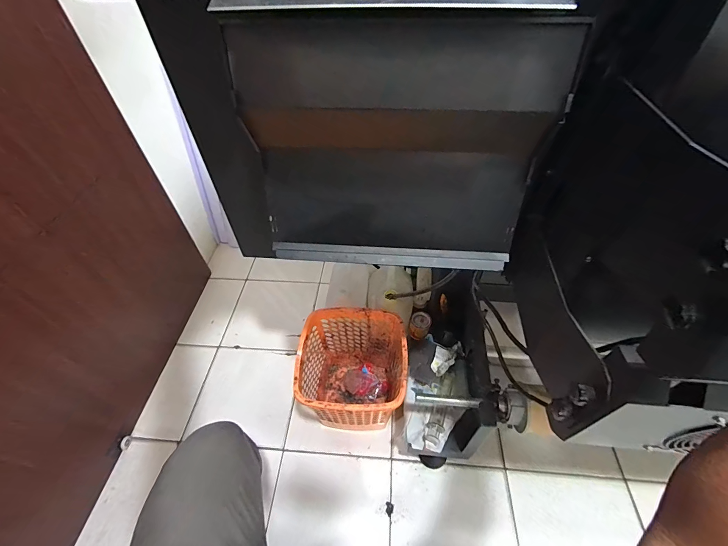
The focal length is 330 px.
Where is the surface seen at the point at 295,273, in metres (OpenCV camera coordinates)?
(-0.289, 0.003, 1.378)

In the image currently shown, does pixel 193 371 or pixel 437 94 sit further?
pixel 193 371

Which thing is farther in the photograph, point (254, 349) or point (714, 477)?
point (254, 349)

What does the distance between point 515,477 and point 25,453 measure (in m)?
1.35

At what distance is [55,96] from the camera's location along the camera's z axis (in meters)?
0.69

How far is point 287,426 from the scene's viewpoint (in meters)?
0.96

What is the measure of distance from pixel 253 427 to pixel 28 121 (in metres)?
0.87

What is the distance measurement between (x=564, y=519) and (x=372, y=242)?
81.2cm

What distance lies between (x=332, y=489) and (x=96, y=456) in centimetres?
80.8

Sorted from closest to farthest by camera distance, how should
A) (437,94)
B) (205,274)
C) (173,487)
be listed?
(437,94), (173,487), (205,274)

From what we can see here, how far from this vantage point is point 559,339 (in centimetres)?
43.9

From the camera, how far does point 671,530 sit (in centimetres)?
23.9

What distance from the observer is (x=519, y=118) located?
36.2cm

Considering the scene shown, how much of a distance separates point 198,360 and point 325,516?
0.62 meters

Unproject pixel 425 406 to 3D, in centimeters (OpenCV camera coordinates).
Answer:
(15.0, 32.7, 80.6)

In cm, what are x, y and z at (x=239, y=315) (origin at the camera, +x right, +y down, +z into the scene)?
(-46.7, 15.9, 122.9)

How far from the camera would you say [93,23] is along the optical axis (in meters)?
0.74

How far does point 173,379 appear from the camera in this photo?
1.06 m

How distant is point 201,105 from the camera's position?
449mm

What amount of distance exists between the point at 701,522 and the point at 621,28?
0.42m

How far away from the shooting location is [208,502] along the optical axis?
525 mm

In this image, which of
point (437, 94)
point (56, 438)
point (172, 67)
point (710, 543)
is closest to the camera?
point (710, 543)

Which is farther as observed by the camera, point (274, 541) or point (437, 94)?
point (274, 541)
